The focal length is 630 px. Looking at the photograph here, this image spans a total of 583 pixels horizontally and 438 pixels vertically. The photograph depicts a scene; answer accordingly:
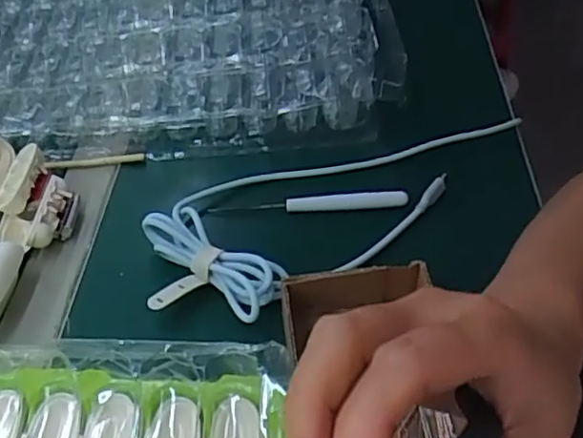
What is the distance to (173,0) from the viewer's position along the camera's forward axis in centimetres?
57.4

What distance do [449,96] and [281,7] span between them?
67.4cm

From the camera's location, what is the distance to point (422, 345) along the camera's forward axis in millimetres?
192

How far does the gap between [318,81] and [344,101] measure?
1.01 inches

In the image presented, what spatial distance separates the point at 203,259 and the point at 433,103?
88.4 centimetres

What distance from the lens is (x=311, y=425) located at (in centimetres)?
18.5

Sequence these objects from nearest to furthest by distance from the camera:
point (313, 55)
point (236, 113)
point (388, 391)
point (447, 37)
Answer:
point (388, 391)
point (236, 113)
point (313, 55)
point (447, 37)

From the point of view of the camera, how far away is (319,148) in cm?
47.9

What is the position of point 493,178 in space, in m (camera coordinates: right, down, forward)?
(0.166, -0.034, 0.553)

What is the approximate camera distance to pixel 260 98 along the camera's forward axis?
47.9 cm

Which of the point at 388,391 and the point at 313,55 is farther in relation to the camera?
the point at 313,55

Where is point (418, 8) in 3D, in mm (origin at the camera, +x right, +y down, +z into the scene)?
(202, -344, 1060)

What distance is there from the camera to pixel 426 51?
44.44 inches

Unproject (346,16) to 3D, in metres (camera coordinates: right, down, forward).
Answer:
(0.043, -0.164, 0.521)

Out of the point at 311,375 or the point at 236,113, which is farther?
the point at 236,113

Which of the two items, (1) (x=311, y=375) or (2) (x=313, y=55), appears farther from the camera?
(2) (x=313, y=55)

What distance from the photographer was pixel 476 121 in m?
1.268

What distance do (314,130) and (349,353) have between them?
1.027ft

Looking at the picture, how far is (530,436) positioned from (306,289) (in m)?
0.166

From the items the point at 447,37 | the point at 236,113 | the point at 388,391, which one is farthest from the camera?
the point at 447,37

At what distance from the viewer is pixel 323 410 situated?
0.185 m

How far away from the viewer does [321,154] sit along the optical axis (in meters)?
0.473

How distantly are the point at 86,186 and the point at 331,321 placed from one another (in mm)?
317
